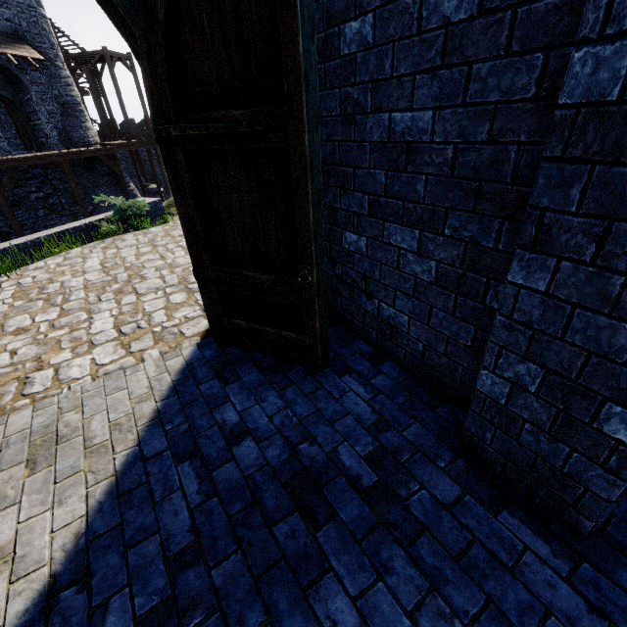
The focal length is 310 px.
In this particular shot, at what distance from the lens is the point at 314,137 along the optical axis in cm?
206

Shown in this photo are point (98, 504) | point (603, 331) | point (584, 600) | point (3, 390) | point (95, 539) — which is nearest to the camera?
point (603, 331)

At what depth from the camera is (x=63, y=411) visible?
110 inches

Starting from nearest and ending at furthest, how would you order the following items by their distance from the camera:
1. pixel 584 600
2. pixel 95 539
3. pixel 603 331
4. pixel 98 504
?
pixel 603 331
pixel 584 600
pixel 95 539
pixel 98 504

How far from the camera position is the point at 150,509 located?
2023 millimetres

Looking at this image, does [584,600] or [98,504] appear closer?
[584,600]

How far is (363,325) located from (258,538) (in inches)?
81.7

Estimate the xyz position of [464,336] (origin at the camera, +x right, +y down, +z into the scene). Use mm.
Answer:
(1106, 168, 2291)

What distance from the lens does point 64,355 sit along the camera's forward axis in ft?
11.7

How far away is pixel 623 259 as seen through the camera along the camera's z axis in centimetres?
120

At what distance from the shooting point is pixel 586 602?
5.02ft

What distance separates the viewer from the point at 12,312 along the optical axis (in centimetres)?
455

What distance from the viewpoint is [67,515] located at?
202 centimetres

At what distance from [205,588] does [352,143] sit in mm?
3127

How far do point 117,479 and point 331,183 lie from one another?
296cm

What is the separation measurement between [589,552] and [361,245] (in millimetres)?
2509

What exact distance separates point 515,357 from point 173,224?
848cm

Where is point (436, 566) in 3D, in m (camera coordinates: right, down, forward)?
(0.66, 1.36, 1.68)

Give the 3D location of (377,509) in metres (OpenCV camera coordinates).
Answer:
(0.40, 1.22, 1.94)

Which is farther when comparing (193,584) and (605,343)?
(193,584)

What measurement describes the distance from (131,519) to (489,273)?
8.99ft

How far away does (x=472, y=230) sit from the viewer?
77.7 inches

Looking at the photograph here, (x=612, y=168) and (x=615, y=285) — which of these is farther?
(x=615, y=285)
